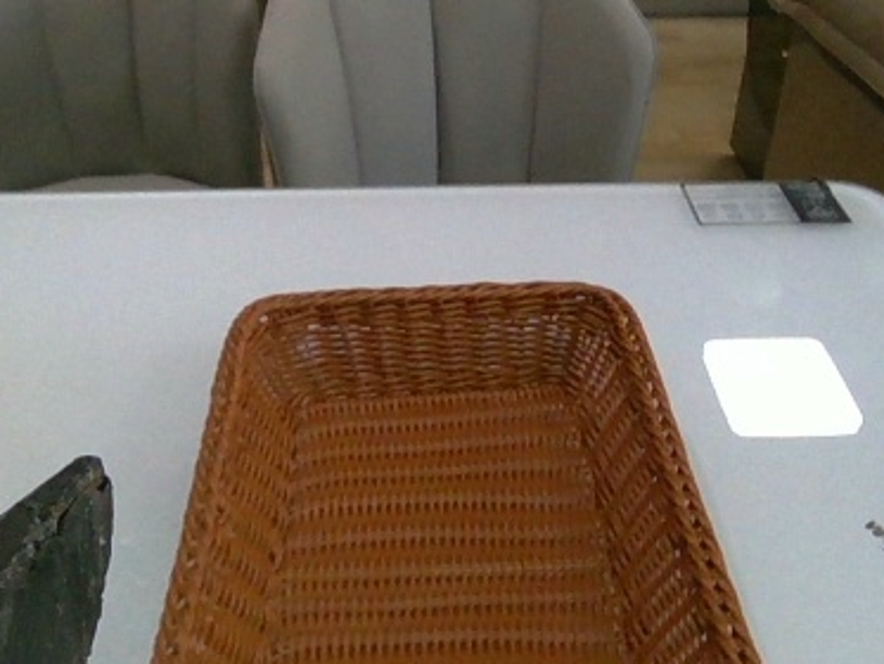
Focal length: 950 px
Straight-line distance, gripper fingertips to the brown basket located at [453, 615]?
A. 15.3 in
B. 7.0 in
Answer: A.
